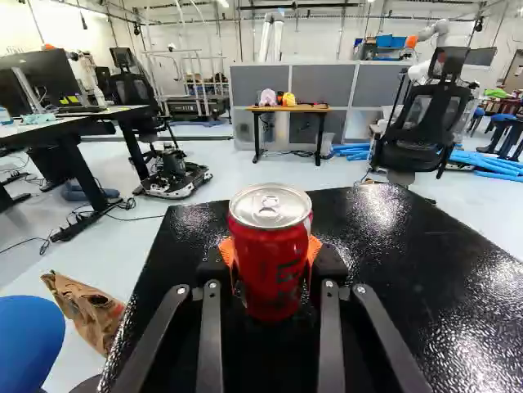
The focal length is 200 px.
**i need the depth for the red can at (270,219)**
About 121 millimeters.

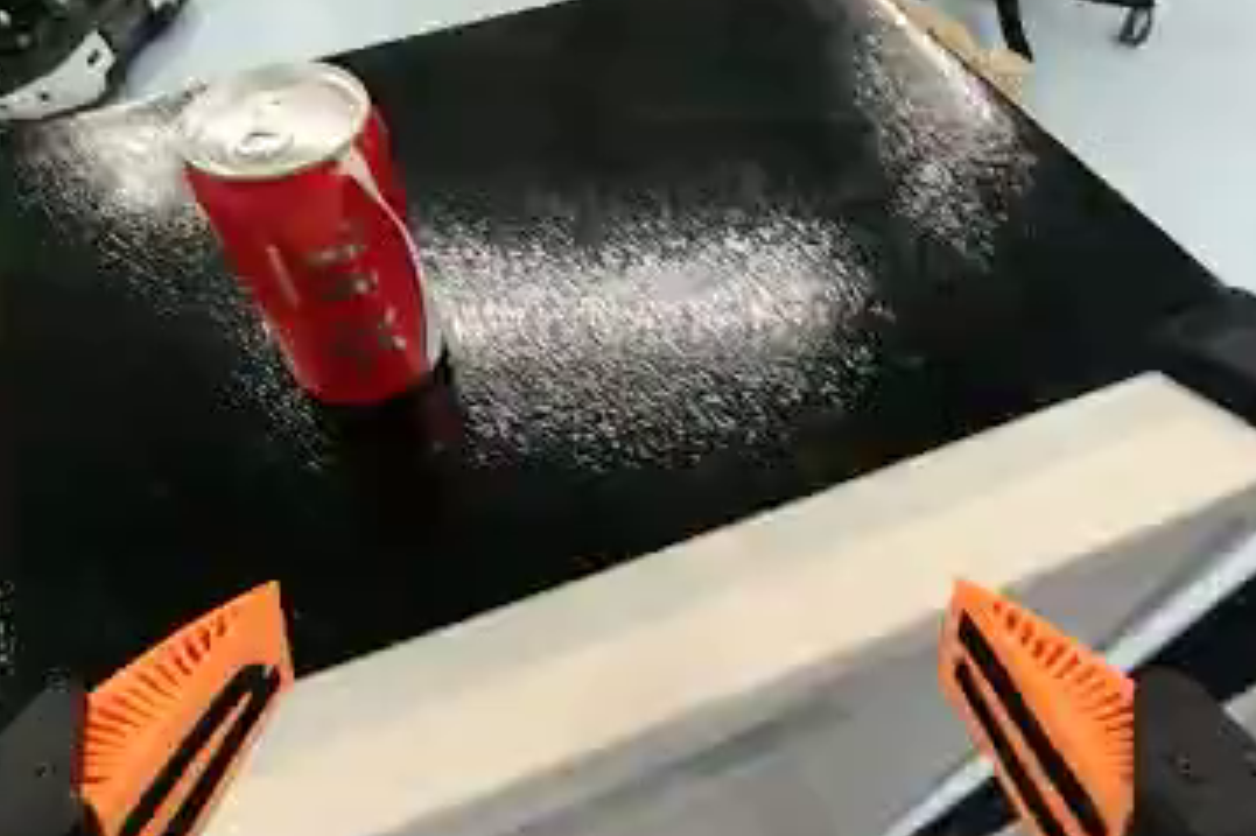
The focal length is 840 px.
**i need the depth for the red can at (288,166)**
About 227 millimeters.

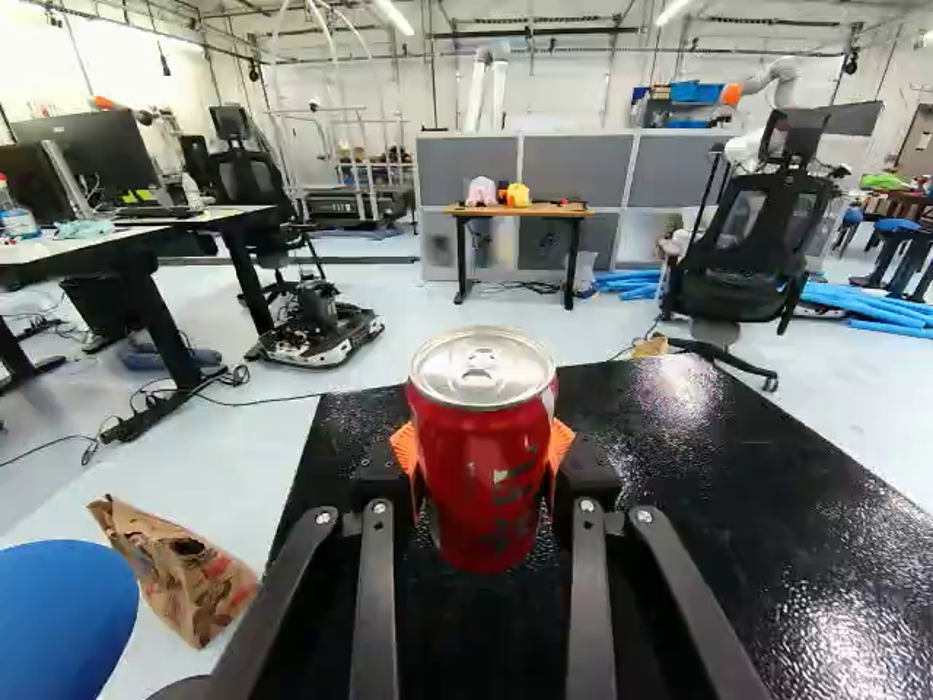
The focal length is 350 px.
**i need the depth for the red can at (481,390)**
About 121 millimeters.

